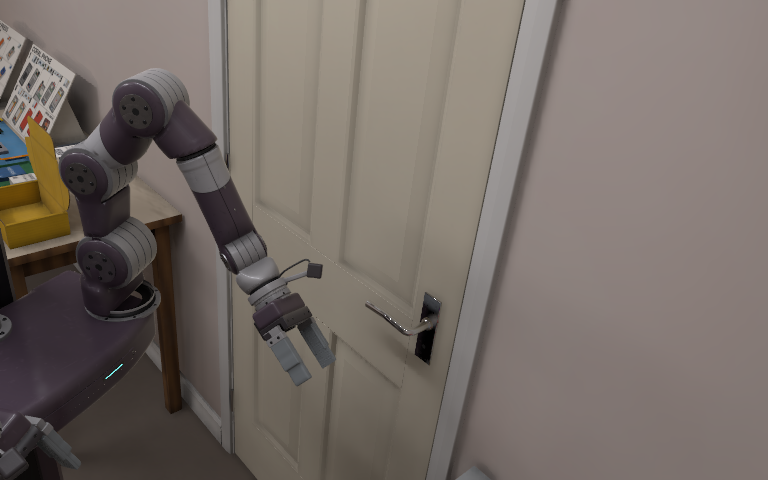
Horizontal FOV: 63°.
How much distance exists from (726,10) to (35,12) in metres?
2.519

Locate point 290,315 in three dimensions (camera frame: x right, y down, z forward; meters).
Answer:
(-0.150, 0.121, 0.999)

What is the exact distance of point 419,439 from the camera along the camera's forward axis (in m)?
1.300

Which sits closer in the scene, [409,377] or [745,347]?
[745,347]

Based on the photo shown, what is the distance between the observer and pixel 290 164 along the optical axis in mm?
1387

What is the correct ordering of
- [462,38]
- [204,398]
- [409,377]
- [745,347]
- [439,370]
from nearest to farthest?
[745,347] → [462,38] → [439,370] → [409,377] → [204,398]

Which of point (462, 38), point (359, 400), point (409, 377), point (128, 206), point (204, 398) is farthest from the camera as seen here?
point (204, 398)

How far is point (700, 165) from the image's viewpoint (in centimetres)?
73.2

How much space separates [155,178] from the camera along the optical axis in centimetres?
196.8

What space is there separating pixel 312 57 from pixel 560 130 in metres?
0.577

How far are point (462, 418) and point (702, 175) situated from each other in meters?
0.638

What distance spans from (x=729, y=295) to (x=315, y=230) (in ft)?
2.792

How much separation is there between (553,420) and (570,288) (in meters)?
0.240

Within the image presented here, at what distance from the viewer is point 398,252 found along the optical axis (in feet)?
3.912

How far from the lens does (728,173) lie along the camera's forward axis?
71.1 cm

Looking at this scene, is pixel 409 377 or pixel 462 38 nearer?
pixel 462 38

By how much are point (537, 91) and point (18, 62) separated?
237.3cm

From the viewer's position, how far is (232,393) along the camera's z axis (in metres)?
1.966

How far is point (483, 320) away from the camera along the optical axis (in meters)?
1.048

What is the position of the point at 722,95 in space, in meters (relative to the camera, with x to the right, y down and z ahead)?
(0.377, -0.161, 0.694)

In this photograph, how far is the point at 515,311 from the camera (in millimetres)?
1006

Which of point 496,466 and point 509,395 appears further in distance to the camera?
point 496,466

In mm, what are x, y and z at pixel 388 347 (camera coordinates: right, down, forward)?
(9, 223, 1294)
